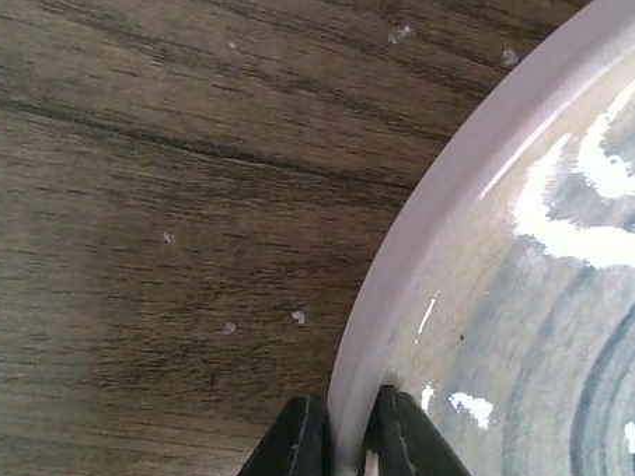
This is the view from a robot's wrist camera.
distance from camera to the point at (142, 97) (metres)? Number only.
0.103

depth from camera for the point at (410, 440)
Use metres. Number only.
0.072

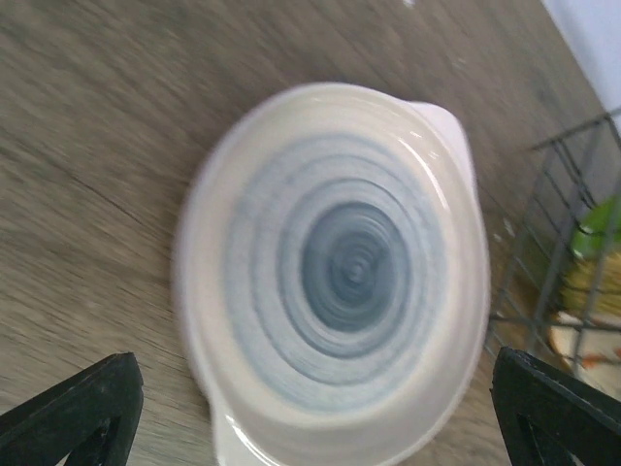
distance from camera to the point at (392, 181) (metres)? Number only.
0.217

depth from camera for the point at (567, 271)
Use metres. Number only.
0.326

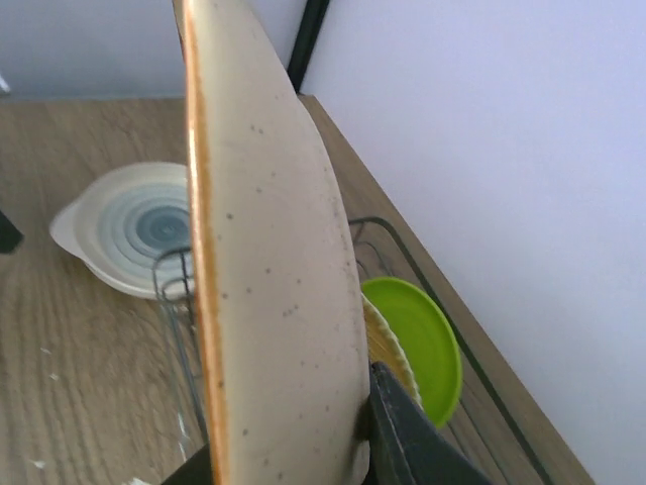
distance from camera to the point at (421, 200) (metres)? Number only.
0.593

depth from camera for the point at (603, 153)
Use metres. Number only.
0.382

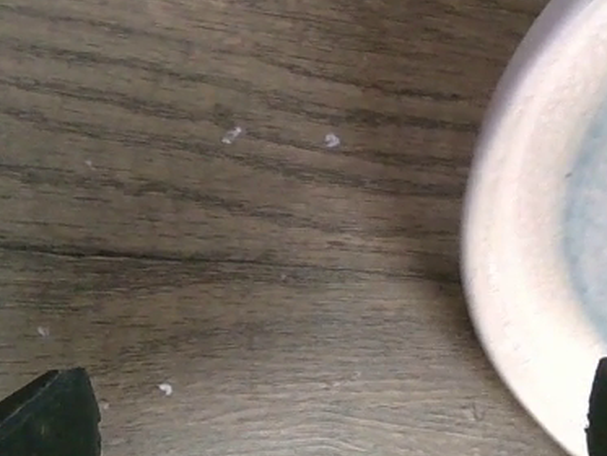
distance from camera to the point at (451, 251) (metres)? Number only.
0.176

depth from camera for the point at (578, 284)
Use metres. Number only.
0.142

